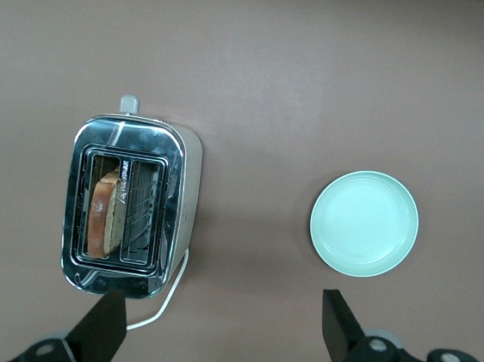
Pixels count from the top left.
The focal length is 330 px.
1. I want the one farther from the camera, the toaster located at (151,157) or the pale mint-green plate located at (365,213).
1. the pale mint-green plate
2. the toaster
1
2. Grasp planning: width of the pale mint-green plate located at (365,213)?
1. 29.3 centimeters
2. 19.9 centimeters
2
